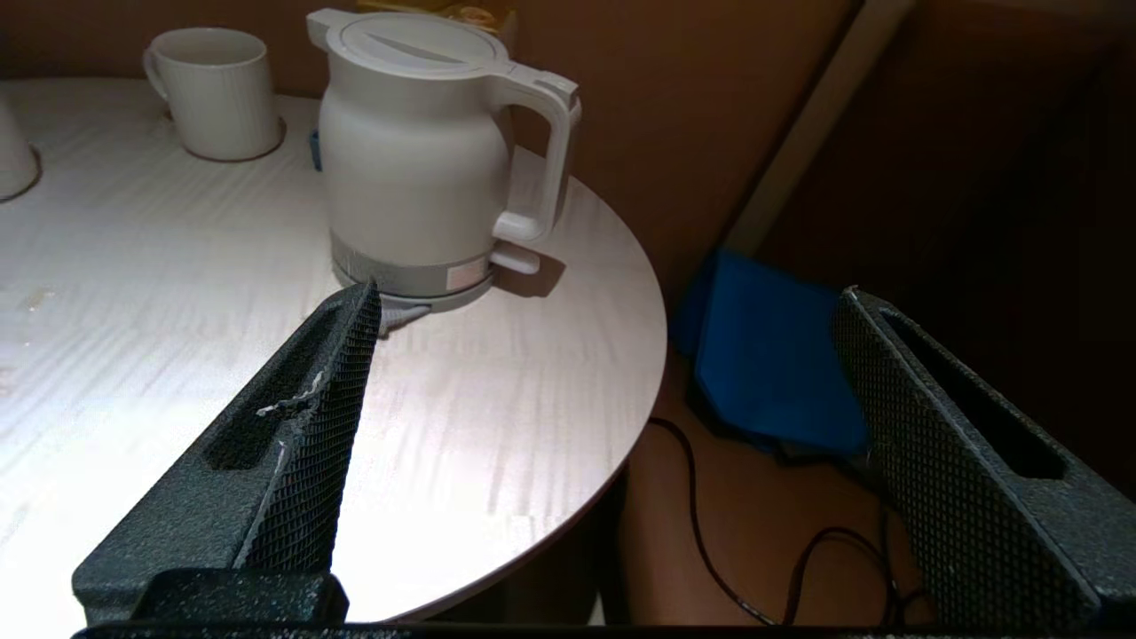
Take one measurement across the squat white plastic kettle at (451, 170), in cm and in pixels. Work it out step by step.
Actual size: about 17.4 cm
Opposite edges: (322, 173), (566, 168)
Size in pixels = sqrt((566 - 322)^2 + (173 - 168)^2) = 244 px
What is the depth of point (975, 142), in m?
0.672
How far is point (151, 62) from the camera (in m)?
0.537
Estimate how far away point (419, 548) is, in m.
0.321
